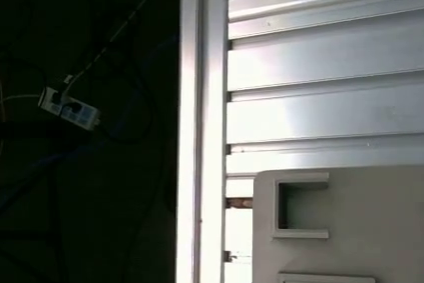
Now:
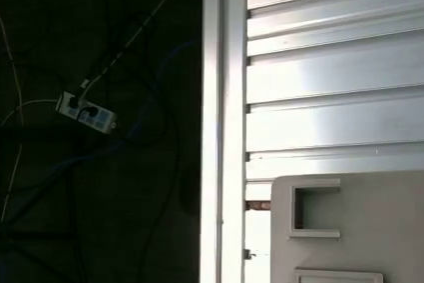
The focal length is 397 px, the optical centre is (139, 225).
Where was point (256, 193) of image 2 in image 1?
[238, 189]
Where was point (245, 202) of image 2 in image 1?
[226, 199]
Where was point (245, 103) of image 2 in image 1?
[226, 91]
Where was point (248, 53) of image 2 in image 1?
[230, 36]
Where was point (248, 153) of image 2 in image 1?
[229, 145]
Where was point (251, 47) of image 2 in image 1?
[233, 30]
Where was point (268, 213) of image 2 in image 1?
[250, 211]
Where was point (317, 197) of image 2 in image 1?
[304, 194]
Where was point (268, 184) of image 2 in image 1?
[250, 179]
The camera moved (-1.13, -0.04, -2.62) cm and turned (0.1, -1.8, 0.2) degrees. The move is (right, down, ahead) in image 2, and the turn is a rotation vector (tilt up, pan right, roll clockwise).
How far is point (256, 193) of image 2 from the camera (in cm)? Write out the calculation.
In image 1: (238, 189)
Lens distortion: small
Without the rotation = (238, 189) rotated by (-0.1, 1.8, -0.2) degrees = (251, 189)
Shift in x = 251 - 256 = -5 px, too small to triangulate
Depth by eye ≈ 27.9 cm
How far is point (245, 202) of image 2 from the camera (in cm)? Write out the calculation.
In image 1: (226, 199)
Lens distortion: small
Without the rotation = (226, 199) rotated by (-0.1, 1.8, -0.2) degrees = (239, 199)
Shift in x = 239 - 245 = -6 px, too small to triangulate
Depth by eye ≈ 28.2 cm
